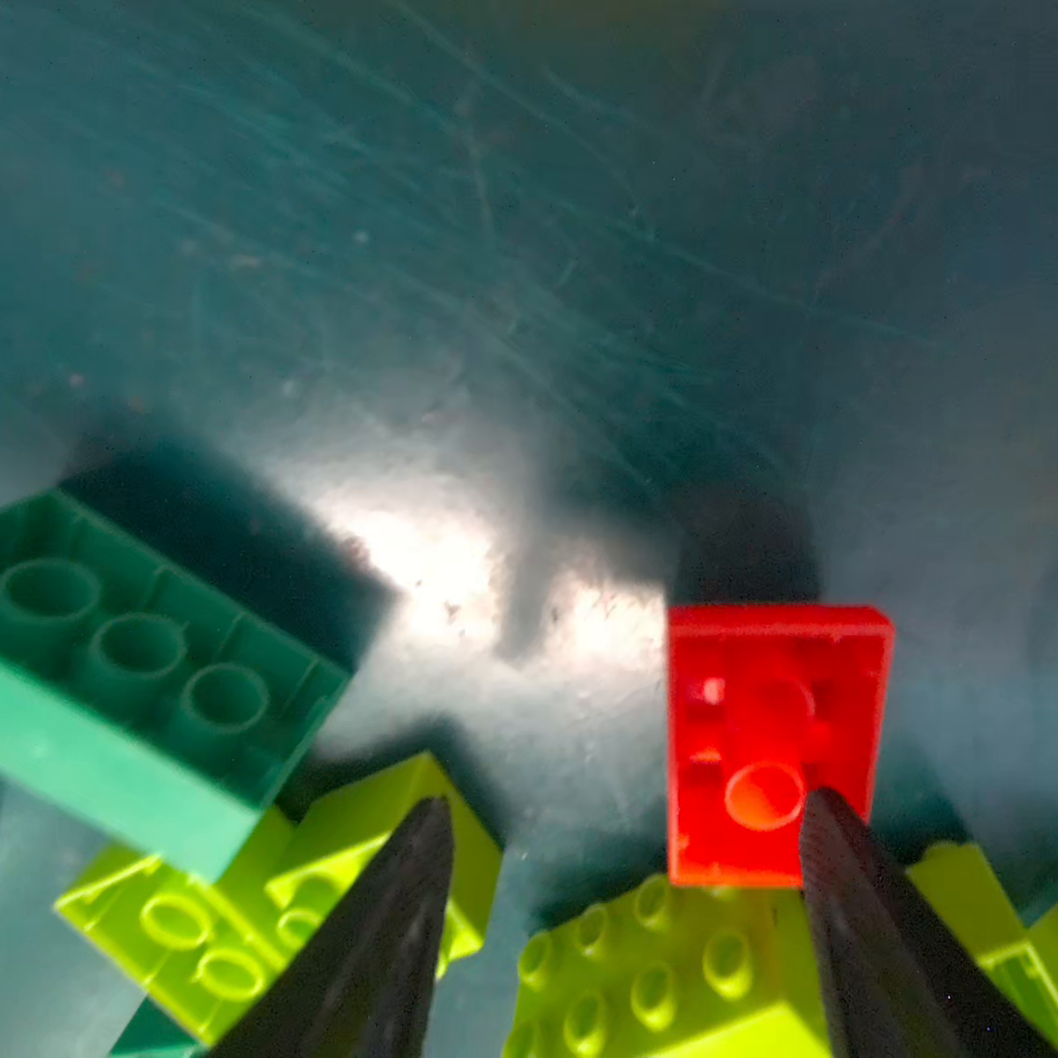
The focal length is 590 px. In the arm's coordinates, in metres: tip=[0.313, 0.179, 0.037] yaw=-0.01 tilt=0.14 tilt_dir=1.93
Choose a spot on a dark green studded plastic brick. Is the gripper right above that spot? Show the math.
Dark green studded plastic brick: pixel (26, 637)
Going straight down, the gripper lands at: (633, 734)
Error right in the image ≈ -0.085 m
Error up in the image ≈ 0.036 m
Image right, in the arm's axes = (cos(yaw), sin(yaw)) = (cos(-0.01), sin(-0.01)) = (1.000, -0.010)
Image up, in the arm's axes = (-sin(yaw), cos(yaw)) = (0.010, 1.000)
Move = error right × image right + error up × image up = -0.085 × (1.000, -0.010) + 0.036 × (0.010, 1.000) = (-0.085, 0.037) m
New position = tip + move = (0.313, 0.179) + (-0.085, 0.037) = (0.228, 0.216) m
Length of the move = √((-0.085)² + 0.037²) = 0.093 m
Lined up (within 0.02 m)? 0.093 ≥ 0.02, so no
